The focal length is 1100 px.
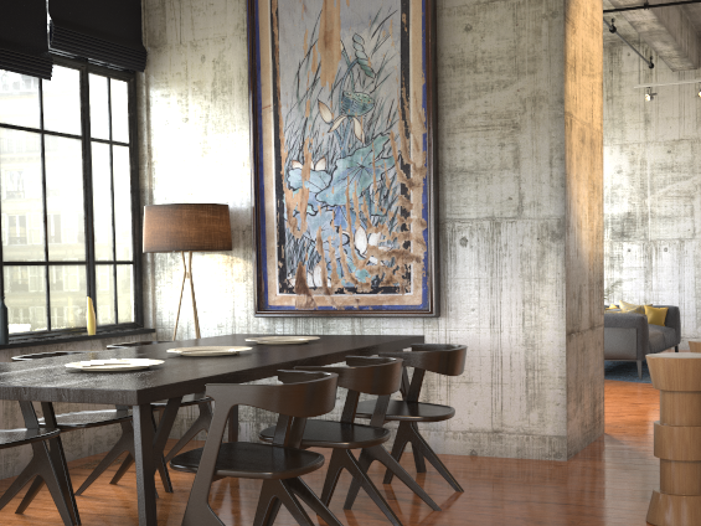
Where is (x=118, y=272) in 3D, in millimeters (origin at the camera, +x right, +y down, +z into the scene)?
(-2030, 81, 9552)

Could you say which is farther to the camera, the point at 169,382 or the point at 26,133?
the point at 26,133

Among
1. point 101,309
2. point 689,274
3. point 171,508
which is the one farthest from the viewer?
point 689,274

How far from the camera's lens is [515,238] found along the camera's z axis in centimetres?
855

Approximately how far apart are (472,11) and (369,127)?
46.7 inches

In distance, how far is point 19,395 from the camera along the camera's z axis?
16.3ft

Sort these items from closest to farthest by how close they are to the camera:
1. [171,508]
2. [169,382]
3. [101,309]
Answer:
[169,382] < [171,508] < [101,309]

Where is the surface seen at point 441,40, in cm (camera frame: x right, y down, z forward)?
(70, -174, 879)

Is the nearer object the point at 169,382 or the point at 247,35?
the point at 169,382

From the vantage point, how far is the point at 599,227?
9.62 m

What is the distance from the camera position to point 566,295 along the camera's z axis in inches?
331

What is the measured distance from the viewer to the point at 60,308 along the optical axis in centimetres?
880

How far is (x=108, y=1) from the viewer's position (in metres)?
9.40

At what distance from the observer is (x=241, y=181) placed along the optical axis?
9.51m

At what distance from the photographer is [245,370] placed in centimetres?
560

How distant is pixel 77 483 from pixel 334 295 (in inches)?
103

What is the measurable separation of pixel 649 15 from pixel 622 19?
3132 millimetres

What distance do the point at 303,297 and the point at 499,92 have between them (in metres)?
2.29

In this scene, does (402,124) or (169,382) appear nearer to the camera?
(169,382)

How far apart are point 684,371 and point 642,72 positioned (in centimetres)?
1384

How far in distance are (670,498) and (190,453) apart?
277 cm

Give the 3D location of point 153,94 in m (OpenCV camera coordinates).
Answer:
(-1.76, -1.50, 9.86)

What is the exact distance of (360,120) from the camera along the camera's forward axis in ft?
29.5
